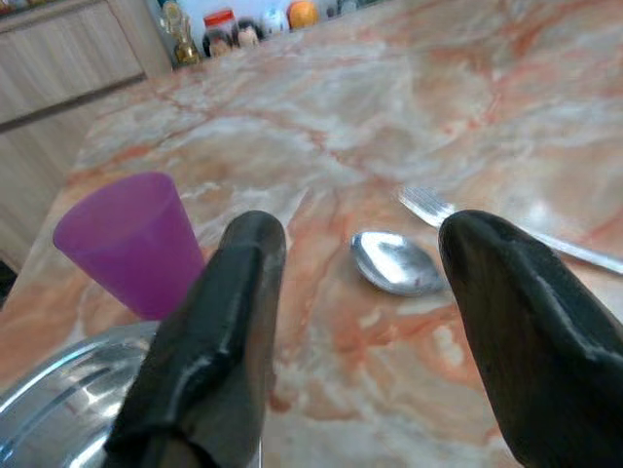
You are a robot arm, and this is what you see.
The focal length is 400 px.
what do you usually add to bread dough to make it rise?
yeast
the depth at the fork at pixel <428, 205>? A rough figure will do. Tell me briefly.
The camera depth at the fork at pixel <428, 205> is 11in.
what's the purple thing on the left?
a plastic cup
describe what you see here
a gripper's two dark fingers reach over a marbled surface with a cup, a spoon, a fork and a shiny metal dish on it, and some small figurines in the background.
The spoon at pixel <394, 261> — depth? A rough figure will do. Use a full sentence.
From where the picture was taken, the spoon at pixel <394, 261> is about 9in away.
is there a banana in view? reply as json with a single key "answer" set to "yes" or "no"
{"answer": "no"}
